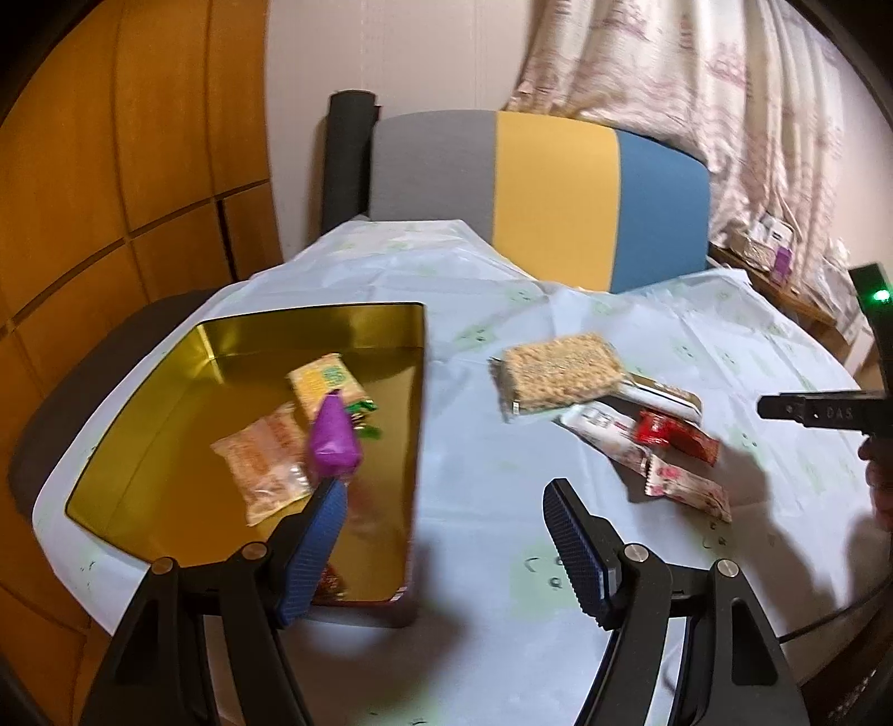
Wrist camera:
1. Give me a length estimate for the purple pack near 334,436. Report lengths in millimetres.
approximately 44 mm
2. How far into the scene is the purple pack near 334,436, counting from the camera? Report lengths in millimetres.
approximately 187 mm
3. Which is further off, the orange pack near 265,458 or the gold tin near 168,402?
the gold tin
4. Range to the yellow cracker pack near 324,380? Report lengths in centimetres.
approximately 27.8 cm
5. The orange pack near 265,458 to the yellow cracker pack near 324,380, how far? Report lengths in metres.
approximately 0.090 m
